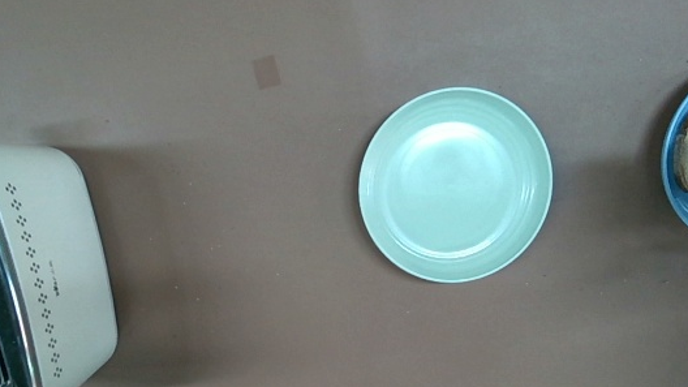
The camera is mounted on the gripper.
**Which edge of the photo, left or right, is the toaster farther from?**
right

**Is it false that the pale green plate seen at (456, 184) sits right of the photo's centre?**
no

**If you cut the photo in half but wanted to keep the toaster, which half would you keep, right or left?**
left

